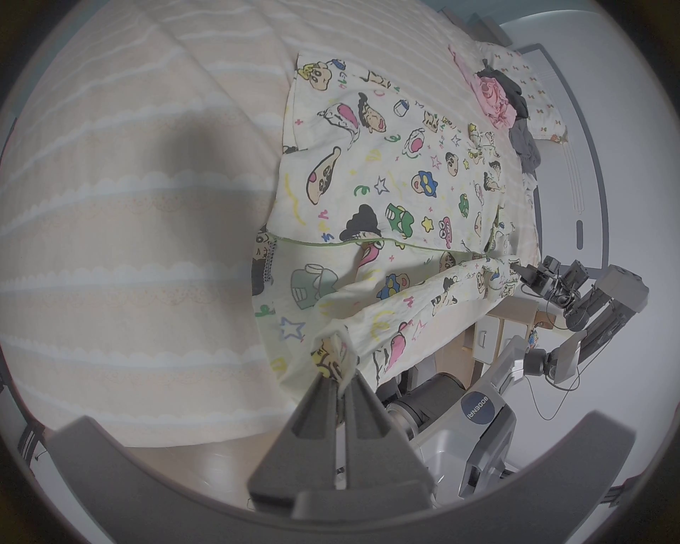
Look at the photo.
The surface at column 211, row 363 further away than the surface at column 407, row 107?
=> No
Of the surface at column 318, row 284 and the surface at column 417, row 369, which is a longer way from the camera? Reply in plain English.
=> the surface at column 417, row 369
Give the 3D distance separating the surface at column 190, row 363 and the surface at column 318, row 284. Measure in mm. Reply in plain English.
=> approx 144mm
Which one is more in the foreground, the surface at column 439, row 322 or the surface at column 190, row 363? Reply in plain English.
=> Looks like the surface at column 190, row 363.
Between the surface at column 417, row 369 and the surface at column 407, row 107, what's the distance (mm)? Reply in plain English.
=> Approximately 675mm.
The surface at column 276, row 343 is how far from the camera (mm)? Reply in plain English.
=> About 162mm from the camera.
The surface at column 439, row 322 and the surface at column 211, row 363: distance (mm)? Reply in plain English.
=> Estimated: 317mm.
